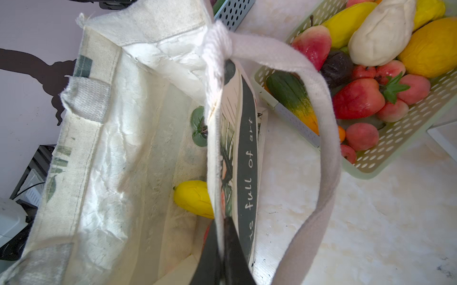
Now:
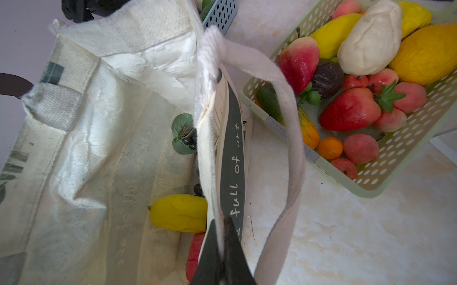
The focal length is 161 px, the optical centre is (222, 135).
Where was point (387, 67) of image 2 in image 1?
[395, 59]
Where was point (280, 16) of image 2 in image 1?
[293, 0]
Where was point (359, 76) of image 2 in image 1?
[367, 67]
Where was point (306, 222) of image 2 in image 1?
[306, 201]
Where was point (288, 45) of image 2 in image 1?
[300, 33]
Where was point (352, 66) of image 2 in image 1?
[361, 56]
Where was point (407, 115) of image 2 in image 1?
[409, 107]
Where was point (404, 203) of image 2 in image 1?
[396, 187]
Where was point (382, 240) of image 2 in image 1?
[373, 218]
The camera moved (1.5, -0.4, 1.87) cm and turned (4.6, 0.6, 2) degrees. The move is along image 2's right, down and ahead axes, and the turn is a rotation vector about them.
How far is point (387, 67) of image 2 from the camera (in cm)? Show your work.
Same point in image 1: (395, 59)
Lens distortion: small, but non-square pixels can throw off triangulation
Depth ≈ 25.2 cm
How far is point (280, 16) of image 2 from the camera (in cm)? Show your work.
Same point in image 1: (293, 0)
Lens distortion: small, but non-square pixels can throw off triangulation
Depth ≈ 36.6 cm
